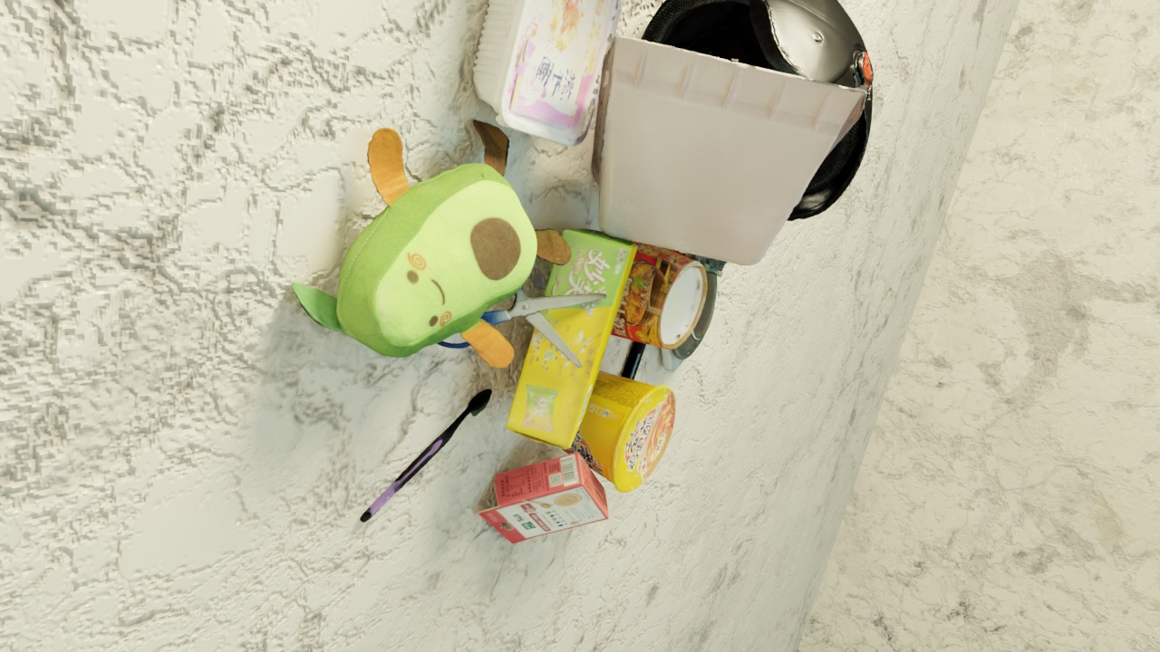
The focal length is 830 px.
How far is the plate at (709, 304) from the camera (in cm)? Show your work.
Opposite edges: (706, 257), (681, 361)
Real size ~ 15.1 cm
Size in pixels = sqrt((706 - 681)**2 + (361 - 257)**2) = 107 px
Distance = focal length * real size / size in pixels = 830 * 15.1 / 107 = 117.1 cm
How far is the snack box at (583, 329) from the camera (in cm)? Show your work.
Opposite edges: (600, 233), (536, 440)
Real size ~ 22.6 cm
Size in pixels = sqrt((600 - 536)**2 + (440 - 233)**2) = 217 px
Distance = focal length * real size / size in pixels = 830 * 22.6 / 217 = 86.4 cm
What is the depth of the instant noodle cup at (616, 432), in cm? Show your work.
Opposite edges: (663, 385), (621, 492)
Real size ~ 14.1 cm
Size in pixels = sqrt((663 - 621)**2 + (492 - 385)**2) = 115 px
Distance = focal length * real size / size in pixels = 830 * 14.1 / 115 = 101.8 cm
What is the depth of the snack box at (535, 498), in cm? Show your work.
Opposite edges: (479, 514), (601, 483)
Real size ~ 14.7 cm
Size in pixels = sqrt((601 - 479)**2 + (514 - 483)**2) = 126 px
Distance = focal length * real size / size in pixels = 830 * 14.7 / 126 = 96.8 cm
